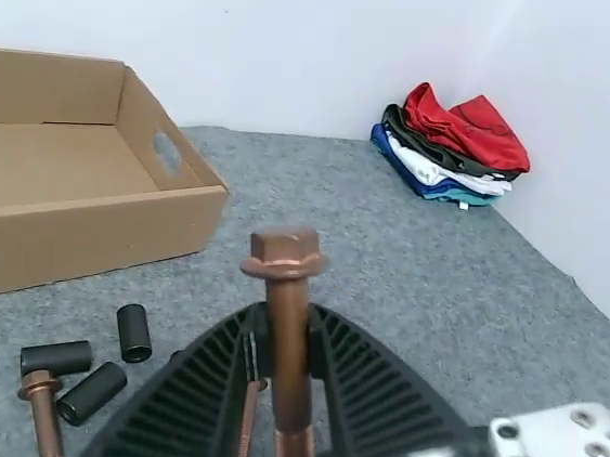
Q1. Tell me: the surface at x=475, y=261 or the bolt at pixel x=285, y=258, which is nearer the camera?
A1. The bolt at pixel x=285, y=258 sits closer.

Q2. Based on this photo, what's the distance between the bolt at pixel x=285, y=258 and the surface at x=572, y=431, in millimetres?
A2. I'd say 83 mm.

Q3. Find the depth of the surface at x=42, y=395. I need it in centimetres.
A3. Approximately 26.1 cm.

